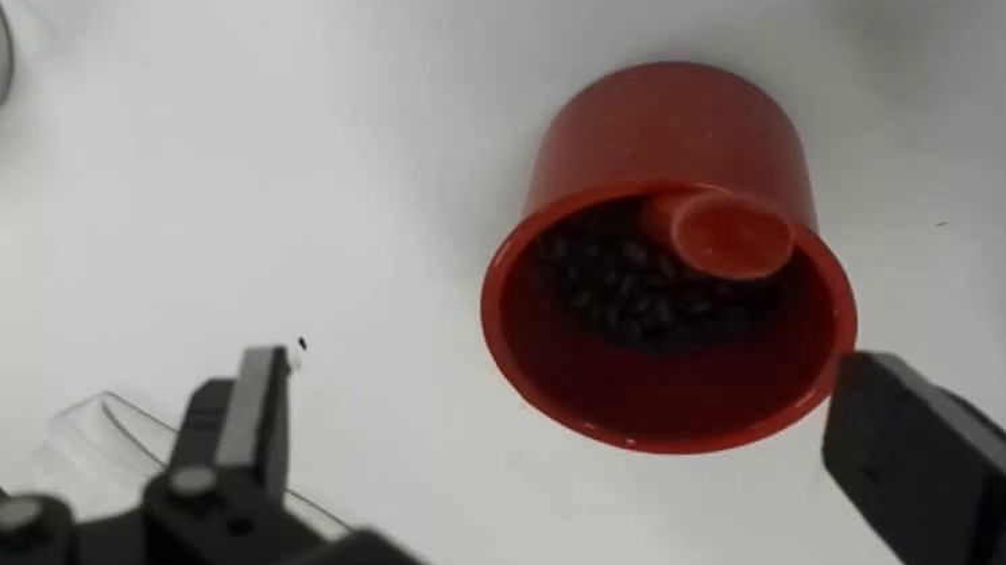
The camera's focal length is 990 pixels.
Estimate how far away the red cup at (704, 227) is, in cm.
28.6
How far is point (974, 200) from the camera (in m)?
0.304
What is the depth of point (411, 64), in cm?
32.5
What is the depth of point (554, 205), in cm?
24.7
